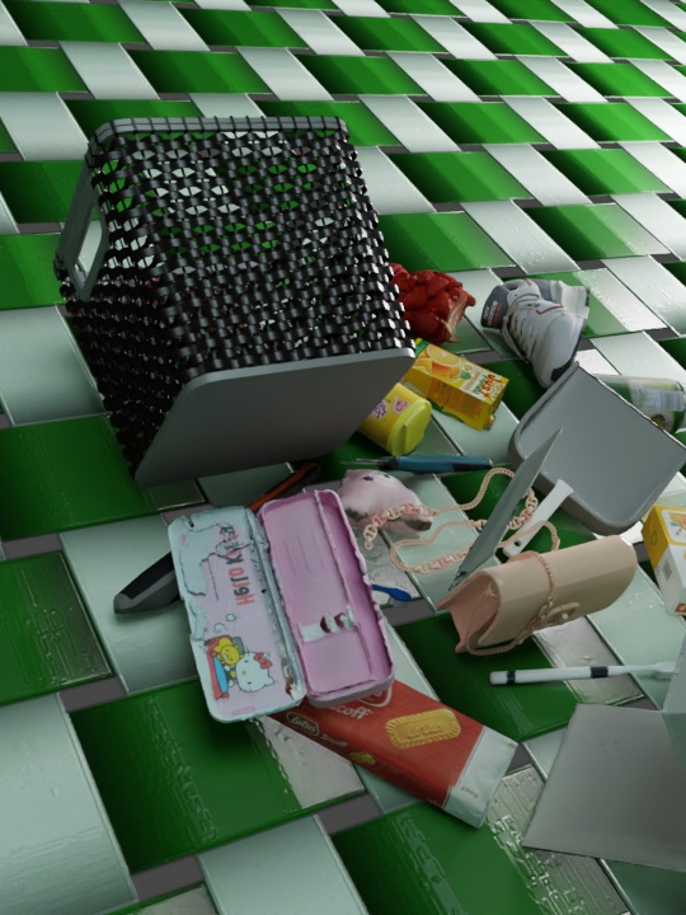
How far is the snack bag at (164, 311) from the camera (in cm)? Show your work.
Edges: (96, 289), (224, 334)
True size across the line of sight ~ 14.6 cm
Size in pixels = sqrt((224 - 96)**2 + (334 - 289)**2) = 136 px
Focal length ~ 1170 px
Depth = focal length * true size / size in pixels = 1170 * 14.6 / 136 = 125.6 cm
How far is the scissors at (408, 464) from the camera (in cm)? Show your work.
Edges: (341, 464), (494, 464)
True size across the line of sight ~ 15.1 cm
Size in pixels = 494 - 341 = 153 px
Depth = focal length * true size / size in pixels = 1170 * 15.1 / 153 = 115.5 cm
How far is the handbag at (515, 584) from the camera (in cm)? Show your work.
Edges: (452, 622), (632, 545)
True size across the line of sight ~ 17.6 cm
Size in pixels = sqrt((632 - 452)**2 + (622 - 545)**2) = 196 px
Depth = focal length * true size / size in pixels = 1170 * 17.6 / 196 = 105.1 cm
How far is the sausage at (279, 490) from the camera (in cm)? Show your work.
Edges: (252, 511), (320, 463)
True size across the line of sight ~ 7.9 cm
Size in pixels = sqrt((320 - 252)**2 + (511 - 463)**2) = 83 px
Depth = focal length * true size / size in pixels = 1170 * 7.9 / 83 = 111.4 cm
